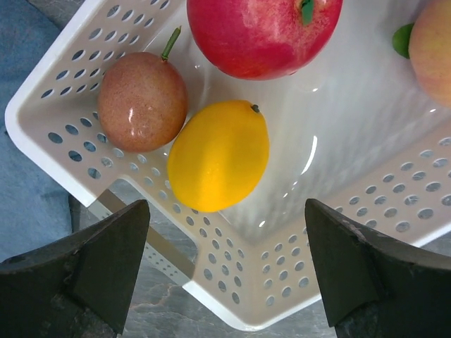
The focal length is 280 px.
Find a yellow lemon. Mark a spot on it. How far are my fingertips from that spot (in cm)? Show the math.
Where the fingertips would meet: pixel (225, 204), depth ≈ 14.9 cm
Yellow lemon: pixel (220, 151), depth ≈ 16.1 cm
Forward = object depth - fingertip depth = 16.1 - 14.9 = 1.2 cm
Right of the fingertips ≈ -0.3 cm
Down from the fingertips ≈ -2.9 cm
Total distance = √(forward² + right² + down²) = √(1.2² + (-0.3)² + (-2.9)²) = 3.2 cm
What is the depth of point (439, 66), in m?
0.149
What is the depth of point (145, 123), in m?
0.165
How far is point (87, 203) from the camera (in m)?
0.160
